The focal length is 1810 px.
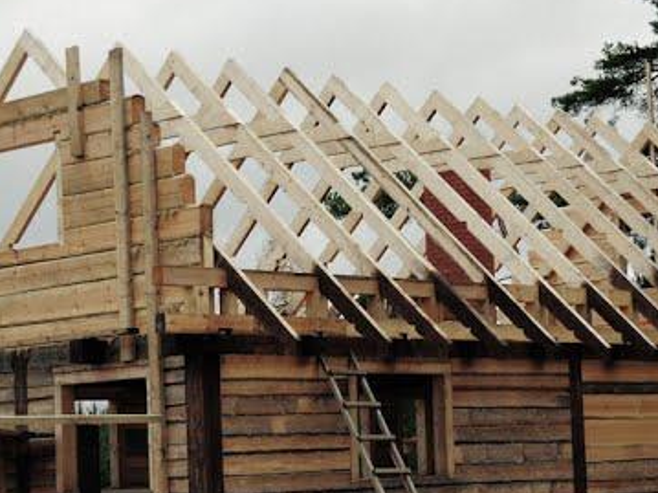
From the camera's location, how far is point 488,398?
2025 cm

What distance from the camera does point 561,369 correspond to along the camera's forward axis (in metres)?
21.2

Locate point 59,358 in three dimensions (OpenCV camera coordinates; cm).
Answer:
(-282, 117, 1896)

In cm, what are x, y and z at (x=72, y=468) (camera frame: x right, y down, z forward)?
(-269, 233, 1899)

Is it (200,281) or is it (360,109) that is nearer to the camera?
(200,281)

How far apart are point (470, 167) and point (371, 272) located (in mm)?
3171

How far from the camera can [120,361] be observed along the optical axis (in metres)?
18.1

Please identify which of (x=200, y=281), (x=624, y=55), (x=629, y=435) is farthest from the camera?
(x=624, y=55)

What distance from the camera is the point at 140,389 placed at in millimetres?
21239

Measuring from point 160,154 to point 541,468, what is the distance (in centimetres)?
614

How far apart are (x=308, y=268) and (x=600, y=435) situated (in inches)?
210

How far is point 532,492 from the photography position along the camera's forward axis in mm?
20576

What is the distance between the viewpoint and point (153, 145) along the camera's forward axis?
17.9 metres

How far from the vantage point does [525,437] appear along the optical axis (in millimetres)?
20626

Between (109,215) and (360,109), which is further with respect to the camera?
(360,109)

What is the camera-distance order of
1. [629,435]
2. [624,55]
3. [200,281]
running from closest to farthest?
[200,281]
[629,435]
[624,55]

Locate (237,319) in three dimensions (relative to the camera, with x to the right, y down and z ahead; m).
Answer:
(-0.90, 0.72, 17.75)

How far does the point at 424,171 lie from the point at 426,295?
8.03 feet

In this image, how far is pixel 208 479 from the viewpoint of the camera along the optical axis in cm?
1741

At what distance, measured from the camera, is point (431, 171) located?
21.3 metres

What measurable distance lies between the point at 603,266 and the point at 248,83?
16.1 feet

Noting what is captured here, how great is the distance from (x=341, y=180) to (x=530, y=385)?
3.36m
